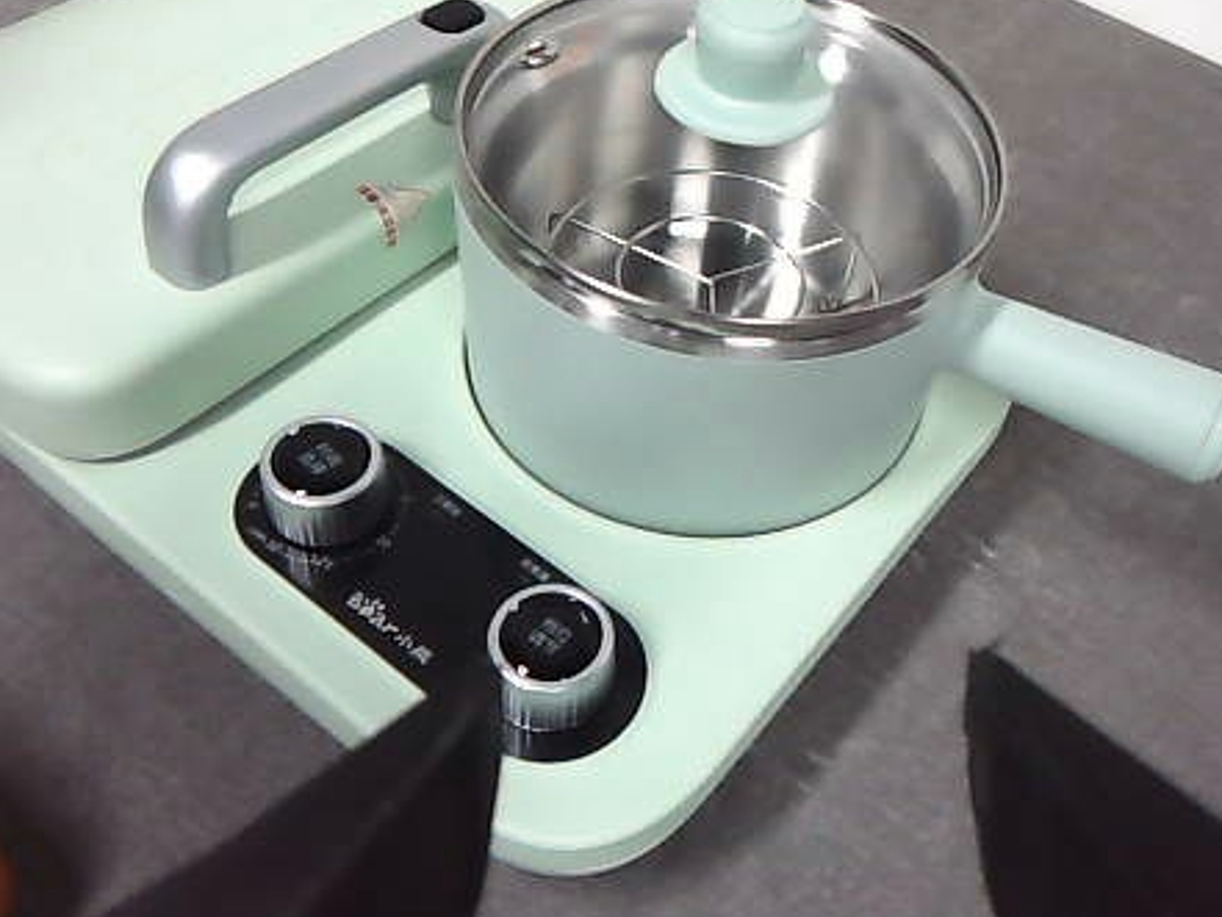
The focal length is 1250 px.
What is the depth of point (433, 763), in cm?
9.8
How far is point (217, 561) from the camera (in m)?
0.344
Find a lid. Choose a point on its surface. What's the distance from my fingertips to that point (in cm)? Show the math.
Where the fingertips would meet: at (741, 697), depth ≈ 12.3 cm
Lid: at (816, 159), depth ≈ 40.2 cm
Ahead = object depth - fingertip depth = 40.2 - 12.3 = 27.9 cm
Right of the fingertips ≈ 2.6 cm
Down from the fingertips ≈ -10.6 cm
Distance = √(ahead² + right² + down²) = √(27.9² + 2.6² + (-10.6)²) = 30.0 cm
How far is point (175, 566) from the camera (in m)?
0.342
